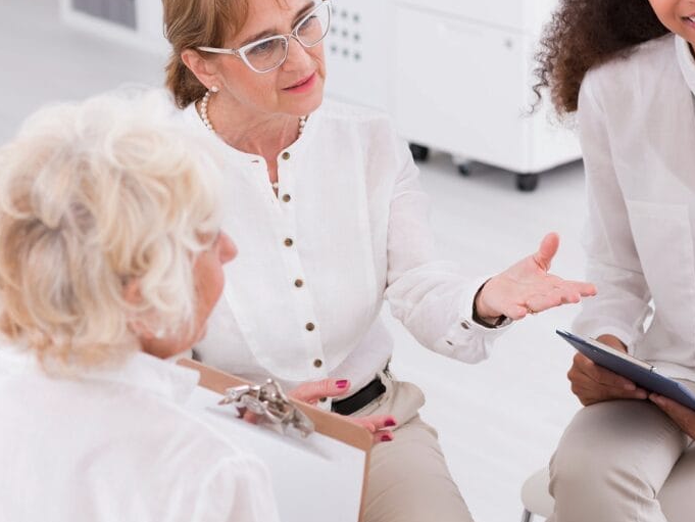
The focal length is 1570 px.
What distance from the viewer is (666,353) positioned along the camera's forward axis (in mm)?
2404

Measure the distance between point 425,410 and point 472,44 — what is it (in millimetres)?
1422

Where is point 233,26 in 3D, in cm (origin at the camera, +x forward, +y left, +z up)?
(220, 16, 33)

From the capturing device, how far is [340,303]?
7.42 ft

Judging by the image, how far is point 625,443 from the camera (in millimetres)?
2221

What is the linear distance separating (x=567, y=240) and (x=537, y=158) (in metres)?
0.37

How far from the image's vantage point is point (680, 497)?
7.24 ft

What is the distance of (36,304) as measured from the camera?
1.37 metres

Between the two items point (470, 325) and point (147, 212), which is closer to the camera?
point (147, 212)

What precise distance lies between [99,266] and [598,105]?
4.14 ft

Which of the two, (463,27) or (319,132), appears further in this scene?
(463,27)

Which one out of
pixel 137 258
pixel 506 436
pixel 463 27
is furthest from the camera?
pixel 463 27

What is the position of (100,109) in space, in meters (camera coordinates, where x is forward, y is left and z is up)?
(1.43, 0.22, 0.14)

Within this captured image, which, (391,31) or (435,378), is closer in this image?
(435,378)

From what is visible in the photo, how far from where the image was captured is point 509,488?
10.5 feet

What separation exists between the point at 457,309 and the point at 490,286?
62mm

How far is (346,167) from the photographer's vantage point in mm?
2303

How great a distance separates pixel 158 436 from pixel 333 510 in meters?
0.34

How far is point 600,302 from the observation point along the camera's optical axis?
2438mm

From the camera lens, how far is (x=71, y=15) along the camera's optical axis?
20.8 ft

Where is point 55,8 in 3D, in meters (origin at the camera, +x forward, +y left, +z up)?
(6.65, 1.23, 1.06)

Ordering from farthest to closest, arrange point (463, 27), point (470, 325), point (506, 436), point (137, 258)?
1. point (463, 27)
2. point (506, 436)
3. point (470, 325)
4. point (137, 258)

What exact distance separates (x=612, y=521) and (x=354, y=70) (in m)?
3.17
